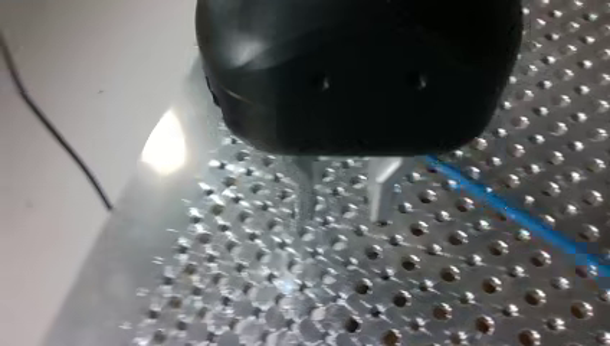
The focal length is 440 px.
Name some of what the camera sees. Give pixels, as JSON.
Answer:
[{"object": "cable", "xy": [504, 209]}]

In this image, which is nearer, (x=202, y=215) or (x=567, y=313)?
(x=567, y=313)

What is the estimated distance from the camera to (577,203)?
0.228 m

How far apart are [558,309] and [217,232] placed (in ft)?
0.612

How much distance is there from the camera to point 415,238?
0.239m

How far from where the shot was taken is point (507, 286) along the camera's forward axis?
0.219 meters

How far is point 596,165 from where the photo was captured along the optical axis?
0.771 ft

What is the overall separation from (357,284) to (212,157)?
0.129 m

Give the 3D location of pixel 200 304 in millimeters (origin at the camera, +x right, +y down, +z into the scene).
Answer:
(-62, 67, 248)

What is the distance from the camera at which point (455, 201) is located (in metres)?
0.243

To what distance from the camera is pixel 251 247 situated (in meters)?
0.258

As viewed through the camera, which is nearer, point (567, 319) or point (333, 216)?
point (567, 319)

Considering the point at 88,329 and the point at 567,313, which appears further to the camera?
the point at 88,329

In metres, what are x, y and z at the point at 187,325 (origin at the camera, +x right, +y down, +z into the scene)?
(-0.068, 0.077, 0.244)

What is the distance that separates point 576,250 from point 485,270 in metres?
0.045

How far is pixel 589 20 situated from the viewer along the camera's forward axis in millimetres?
279

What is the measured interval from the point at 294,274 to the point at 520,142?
149 mm

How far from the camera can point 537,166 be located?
9.51 inches
